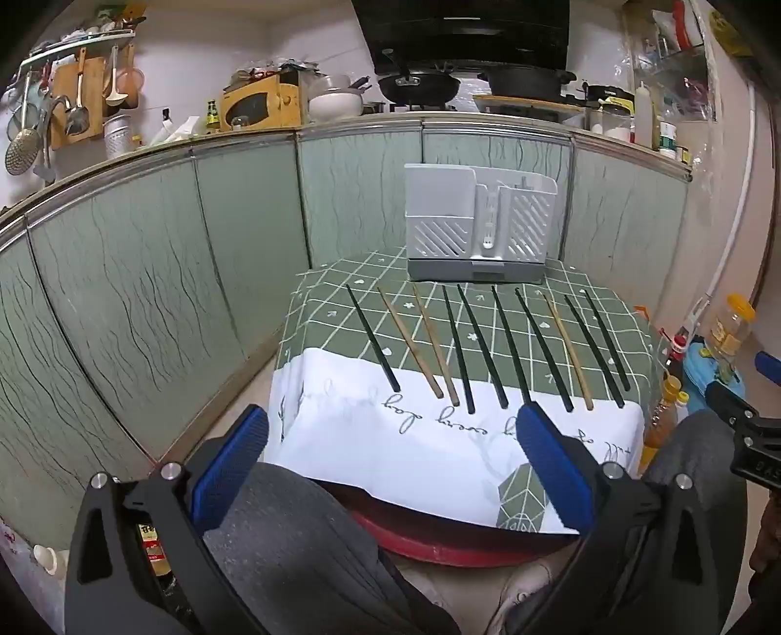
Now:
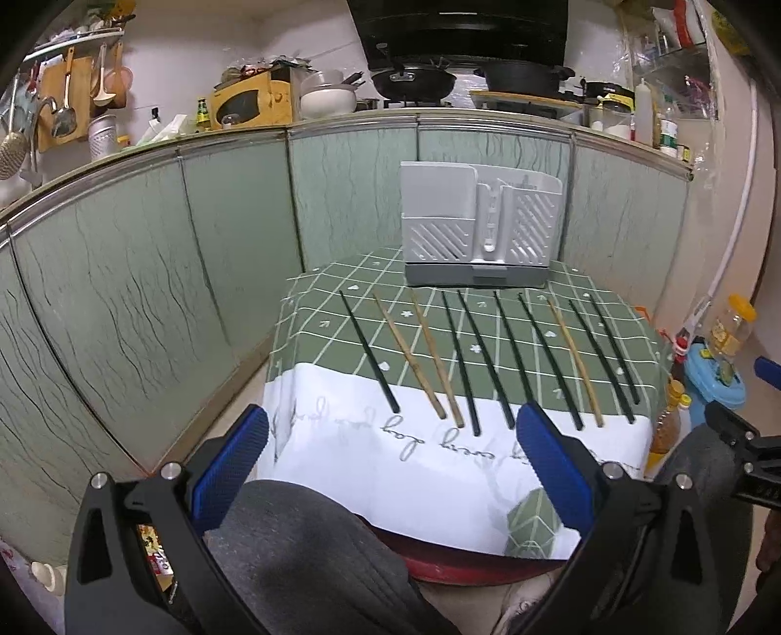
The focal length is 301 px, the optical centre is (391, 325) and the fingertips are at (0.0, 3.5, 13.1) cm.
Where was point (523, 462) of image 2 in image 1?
[514, 438]
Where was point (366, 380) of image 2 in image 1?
[370, 363]
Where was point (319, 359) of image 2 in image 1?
[326, 344]
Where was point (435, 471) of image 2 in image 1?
[432, 444]
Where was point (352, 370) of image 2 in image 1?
[357, 355]
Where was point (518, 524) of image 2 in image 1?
[509, 496]
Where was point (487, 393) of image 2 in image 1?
[482, 376]
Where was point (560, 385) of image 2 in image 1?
[552, 371]
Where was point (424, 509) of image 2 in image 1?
[422, 481]
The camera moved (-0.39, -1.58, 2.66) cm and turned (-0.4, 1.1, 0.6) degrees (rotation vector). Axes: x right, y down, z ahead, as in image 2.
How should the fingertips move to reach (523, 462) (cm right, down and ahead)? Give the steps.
Same point in image 1: (514, 438)
Lens distortion: too large to triangulate
Depth by eye: about 21.3 cm
Right of the camera: about 11.0 cm
Down from the camera: about 11.4 cm
Offset = (right, down, depth) - fingertips = (11.0, 11.4, 21.3) - (0.0, 3.5, 13.1) = (11.0, 7.9, 8.2) cm
Is that point where the fingertips would close? no
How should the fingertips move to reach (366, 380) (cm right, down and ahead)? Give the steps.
Same point in image 1: (370, 363)
Lens distortion: small
Without the rotation = (370, 363) rotated by (0.4, -1.1, -0.6) degrees = (365, 361)
Disparity in y = 361 - 380 = -19 px
Pixels from centre = 361 - 325 = 36 px
Depth = (focal length * move down - pixels from centre * move ahead) / disparity = (301 * (-1.58) - 36 * 2.66) / (-19) = (-475.58 - 95.76) / (-19) = -571.34 / (-19) = 30.1 cm
Right of the camera = (x - centre x) * depth / focal length = (366 - 391) * 30.1 / 301 = -2.5 cm
Down from the camera = (y - centre y) * depth / focal length = (380 - 325) * 30.1 / 301 = 5.5 cm
Offset = (right, down, depth) - fingertips = (-2.5, 5.5, 30.1) - (0.0, 3.5, 13.1) = (-2.5, 2.0, 17.0) cm
Is that point where the fingertips would close? no
